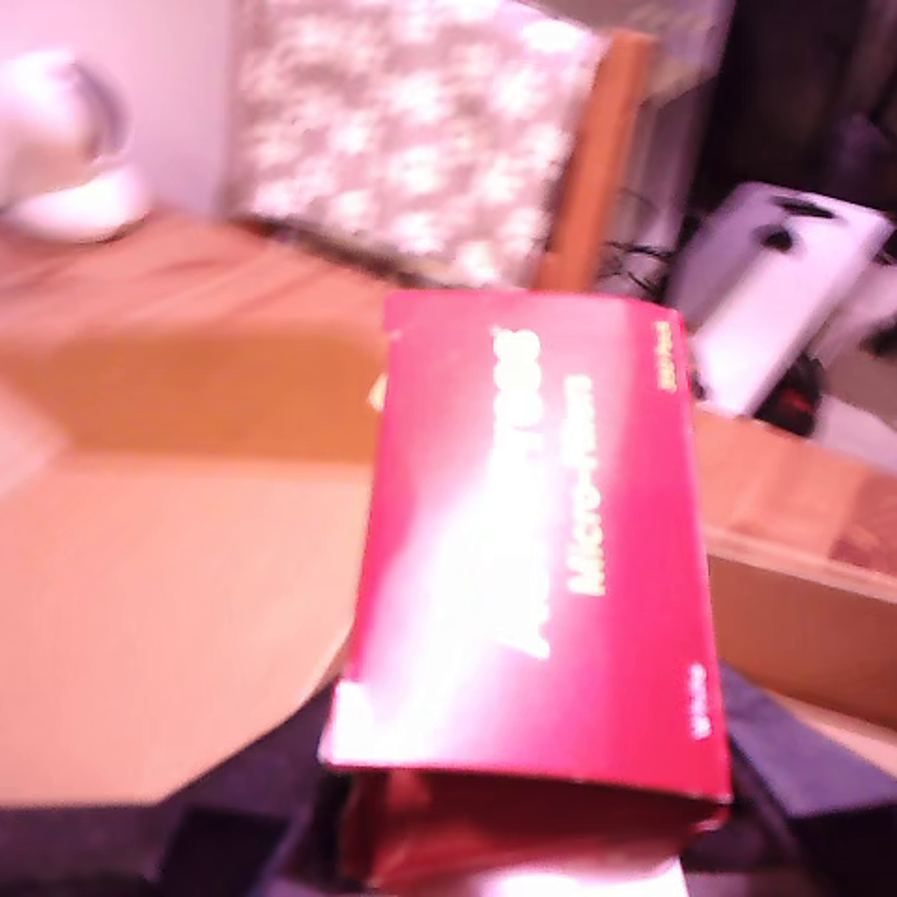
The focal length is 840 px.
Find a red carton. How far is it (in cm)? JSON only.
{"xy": [527, 705], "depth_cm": 7.5}
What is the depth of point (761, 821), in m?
0.079
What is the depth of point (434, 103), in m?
0.640
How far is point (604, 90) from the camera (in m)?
0.586
